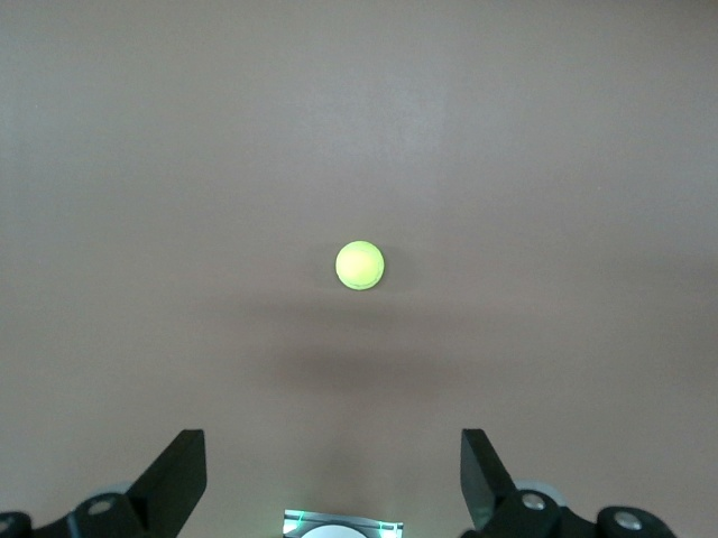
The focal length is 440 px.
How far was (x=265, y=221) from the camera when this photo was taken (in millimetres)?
597

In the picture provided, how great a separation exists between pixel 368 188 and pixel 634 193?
354mm

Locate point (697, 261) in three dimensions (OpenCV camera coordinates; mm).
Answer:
(456, -17, 587)

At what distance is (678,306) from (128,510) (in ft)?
2.296

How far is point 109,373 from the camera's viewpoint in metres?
0.643

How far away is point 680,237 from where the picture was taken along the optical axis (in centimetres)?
58.2

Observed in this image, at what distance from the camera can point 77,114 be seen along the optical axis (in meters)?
0.578

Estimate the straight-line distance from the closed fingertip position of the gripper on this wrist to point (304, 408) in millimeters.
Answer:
507

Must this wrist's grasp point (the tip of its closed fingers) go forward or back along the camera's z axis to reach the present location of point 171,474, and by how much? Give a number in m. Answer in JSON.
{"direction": "back", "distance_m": 0.040}

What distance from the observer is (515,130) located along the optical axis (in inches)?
22.25

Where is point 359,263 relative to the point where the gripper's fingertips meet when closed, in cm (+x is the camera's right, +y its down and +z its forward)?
(0.6, -7.5, 41.2)

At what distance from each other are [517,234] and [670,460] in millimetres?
413

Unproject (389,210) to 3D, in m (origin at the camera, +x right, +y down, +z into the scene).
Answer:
(0.037, -0.086, 0.591)

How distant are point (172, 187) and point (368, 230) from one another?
27.5cm

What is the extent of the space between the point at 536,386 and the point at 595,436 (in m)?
0.121

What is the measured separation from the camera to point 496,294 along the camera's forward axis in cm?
60.8

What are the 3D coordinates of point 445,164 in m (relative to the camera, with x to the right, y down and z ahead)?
(0.111, -0.146, 0.576)

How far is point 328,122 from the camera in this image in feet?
1.872

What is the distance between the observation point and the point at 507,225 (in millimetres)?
590

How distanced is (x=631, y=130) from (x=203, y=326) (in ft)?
2.095

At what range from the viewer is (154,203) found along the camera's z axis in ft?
1.956

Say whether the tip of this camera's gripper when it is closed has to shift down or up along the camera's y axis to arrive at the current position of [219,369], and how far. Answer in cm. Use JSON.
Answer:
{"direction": "down", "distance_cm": 7.8}
